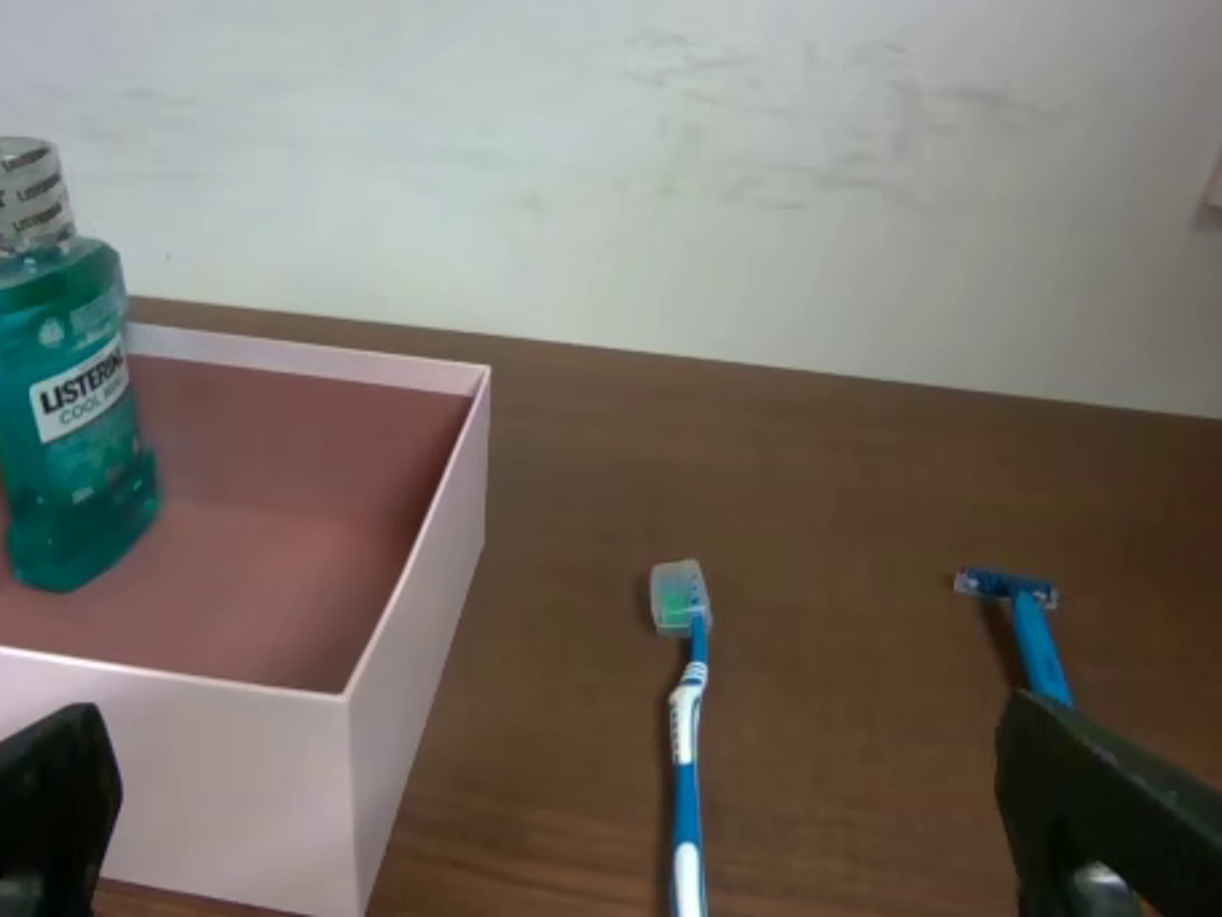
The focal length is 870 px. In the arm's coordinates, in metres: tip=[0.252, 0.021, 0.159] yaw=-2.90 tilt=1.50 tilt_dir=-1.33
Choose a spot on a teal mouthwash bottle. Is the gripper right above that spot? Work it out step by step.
Teal mouthwash bottle: pixel (36, 304)
Where the gripper would land: below the picture
Gap right in the picture ≈ -0.174 m
Gap up in the picture ≈ 0.222 m
Picture right, in the arm's axes = (cos(yaw), sin(yaw)) = (cos(-2.90), sin(-2.90)) = (-0.971, -0.239)
Picture up, in the arm's axes = (-sin(yaw), cos(yaw)) = (0.239, -0.971)
Move = gap right * picture right + gap up * picture up = -0.174 * (-0.971, -0.239) + 0.222 * (0.239, -0.971) = (0.222, -0.174) m
New position = tip + move = (0.252, 0.021) + (0.222, -0.174) = (0.474, -0.153) m
Length of the move = sqrt(0.222^2 + (-0.174)^2) = 0.282 m
Lined up (within 0.02 m)? 0.282 >= 0.02, so no
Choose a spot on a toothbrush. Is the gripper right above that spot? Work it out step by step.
Toothbrush: pixel (679, 580)
Where the gripper would land: below the picture
Gap right in the picture ≈ 0.073 m
Gap up in the picture ≈ 0.231 m
Picture right, in the arm's axes = (cos(yaw), sin(yaw)) = (cos(-2.90), sin(-2.90)) = (-0.971, -0.239)
Picture up, in the arm's axes = (-sin(yaw), cos(yaw)) = (0.239, -0.971)
Move = gap right * picture right + gap up * picture up = 0.073 * (-0.971, -0.239) + 0.231 * (0.239, -0.971) = (-0.016, -0.242) m
New position = tip + move = (0.252, 0.021) + (-0.016, -0.242) = (0.236, -0.221) m
Length of the move = sqrt((-0.016)^2 + (-0.242)^2) = 0.243 m
Lined up (within 0.02 m)? 0.243 >= 0.02, so no
